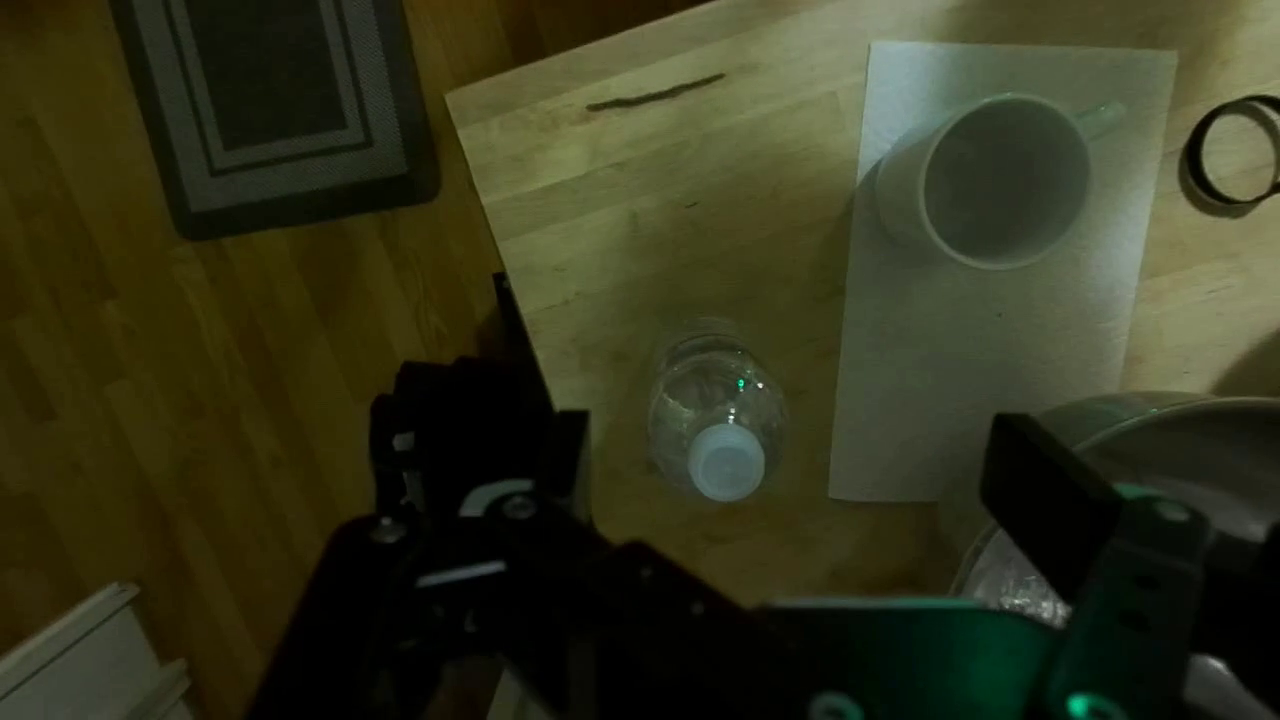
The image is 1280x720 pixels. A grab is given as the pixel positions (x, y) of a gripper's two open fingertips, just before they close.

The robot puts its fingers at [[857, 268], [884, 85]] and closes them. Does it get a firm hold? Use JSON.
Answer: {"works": false, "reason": "slips"}

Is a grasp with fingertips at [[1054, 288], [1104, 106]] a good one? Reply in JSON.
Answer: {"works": false, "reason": "slips"}

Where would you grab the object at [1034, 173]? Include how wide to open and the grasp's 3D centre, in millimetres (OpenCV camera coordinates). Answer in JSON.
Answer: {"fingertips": [[936, 266], [939, 105]], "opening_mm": 90, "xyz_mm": [167, -100, 420]}

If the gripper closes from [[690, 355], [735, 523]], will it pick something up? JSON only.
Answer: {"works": true}

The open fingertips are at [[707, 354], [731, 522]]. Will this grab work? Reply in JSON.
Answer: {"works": true}

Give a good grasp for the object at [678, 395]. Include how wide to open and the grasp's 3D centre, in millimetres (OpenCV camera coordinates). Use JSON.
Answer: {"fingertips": [[690, 352], [743, 523]], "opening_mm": 76, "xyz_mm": [29, 32, 296]}

